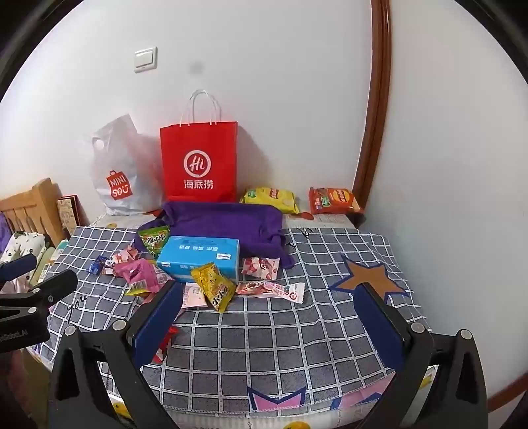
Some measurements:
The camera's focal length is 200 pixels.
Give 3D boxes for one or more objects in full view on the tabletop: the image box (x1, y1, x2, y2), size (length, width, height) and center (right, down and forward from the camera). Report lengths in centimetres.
pink candy wrapper: [236, 281, 305, 304]; [12.2, 3.1, 2.7]; [1.1, 13.8, 35.1] cm

